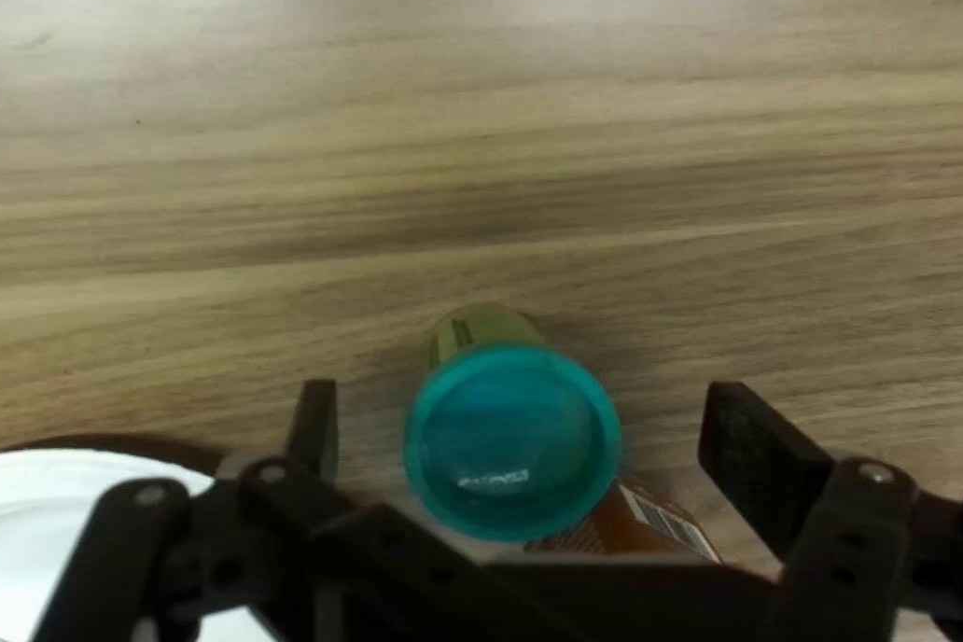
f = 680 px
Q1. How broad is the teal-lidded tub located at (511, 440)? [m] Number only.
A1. 0.052

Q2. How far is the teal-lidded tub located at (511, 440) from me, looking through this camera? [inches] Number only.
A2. 6.5

